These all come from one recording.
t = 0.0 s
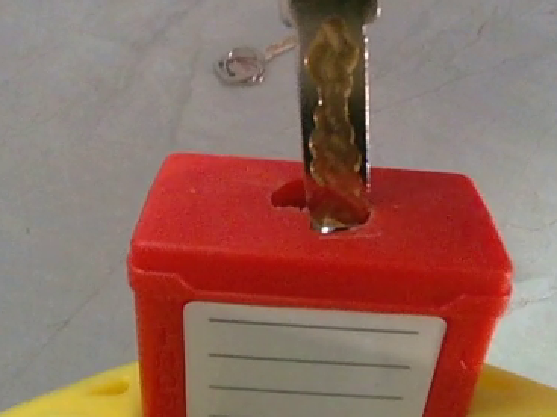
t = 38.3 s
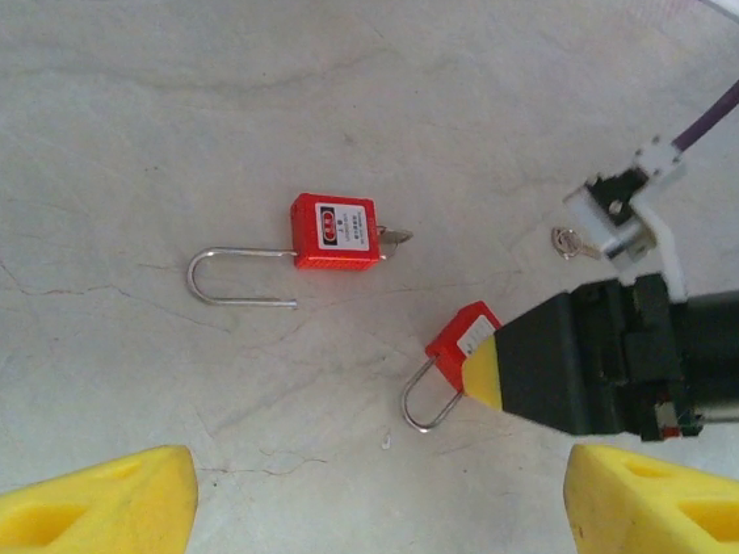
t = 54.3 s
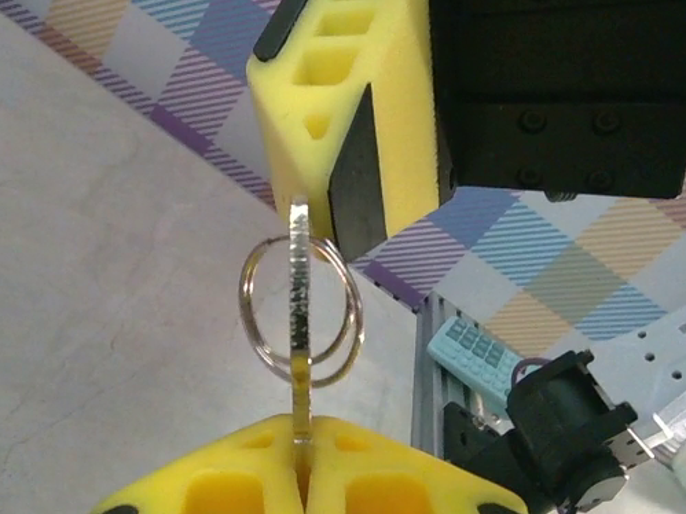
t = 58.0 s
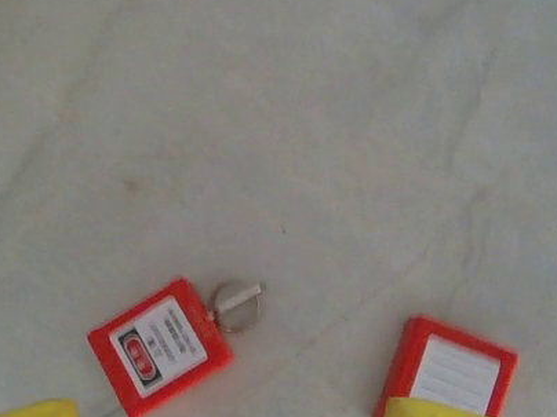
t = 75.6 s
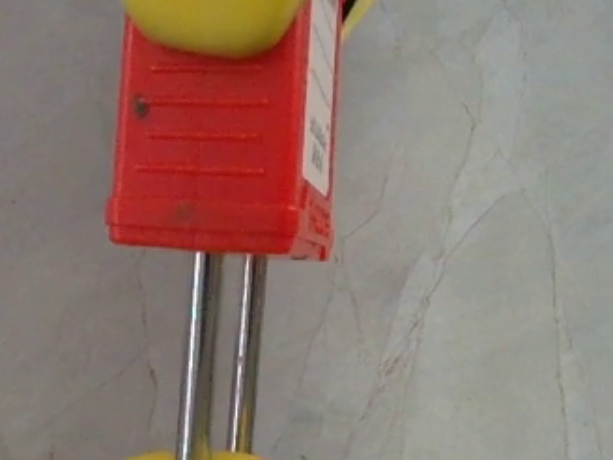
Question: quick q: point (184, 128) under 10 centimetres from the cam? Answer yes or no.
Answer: yes

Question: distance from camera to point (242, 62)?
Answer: ~7.4 centimetres

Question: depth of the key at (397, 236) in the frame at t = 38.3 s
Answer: ~31.7 centimetres

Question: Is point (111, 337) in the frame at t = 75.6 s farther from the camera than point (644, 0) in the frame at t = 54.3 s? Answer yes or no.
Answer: yes

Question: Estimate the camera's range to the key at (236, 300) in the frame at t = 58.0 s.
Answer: ~22.4 centimetres

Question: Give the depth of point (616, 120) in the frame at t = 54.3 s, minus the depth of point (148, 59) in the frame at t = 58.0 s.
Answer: -13.2 centimetres

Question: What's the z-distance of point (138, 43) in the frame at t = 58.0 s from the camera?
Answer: ~25.6 centimetres

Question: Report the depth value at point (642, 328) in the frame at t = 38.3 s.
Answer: ~20.6 centimetres

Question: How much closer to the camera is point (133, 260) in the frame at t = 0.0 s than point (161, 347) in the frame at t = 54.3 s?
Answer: 30.9 centimetres

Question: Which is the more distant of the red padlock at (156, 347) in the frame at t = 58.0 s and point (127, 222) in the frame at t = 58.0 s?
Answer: point (127, 222) in the frame at t = 58.0 s

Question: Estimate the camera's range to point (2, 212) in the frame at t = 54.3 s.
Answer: ~36.6 centimetres

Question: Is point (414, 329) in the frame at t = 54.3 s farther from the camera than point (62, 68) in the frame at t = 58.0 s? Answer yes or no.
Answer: yes

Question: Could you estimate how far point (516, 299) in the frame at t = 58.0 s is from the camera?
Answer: ~22.8 centimetres

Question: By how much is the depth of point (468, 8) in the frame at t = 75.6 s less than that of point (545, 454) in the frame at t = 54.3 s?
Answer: 10.3 centimetres

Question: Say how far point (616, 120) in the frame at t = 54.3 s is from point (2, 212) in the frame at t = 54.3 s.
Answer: ~38.9 centimetres

